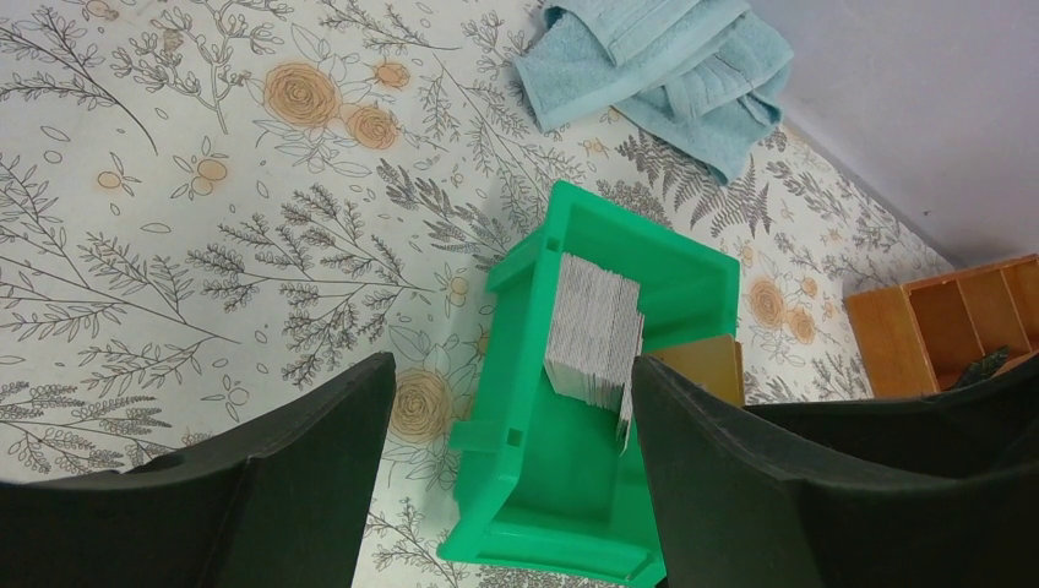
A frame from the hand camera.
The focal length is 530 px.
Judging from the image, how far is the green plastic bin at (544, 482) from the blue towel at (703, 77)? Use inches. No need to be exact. 12
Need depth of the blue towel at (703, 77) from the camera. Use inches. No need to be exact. 15
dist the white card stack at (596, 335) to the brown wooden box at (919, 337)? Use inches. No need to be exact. 13
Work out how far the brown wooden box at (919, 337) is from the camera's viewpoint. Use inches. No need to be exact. 16
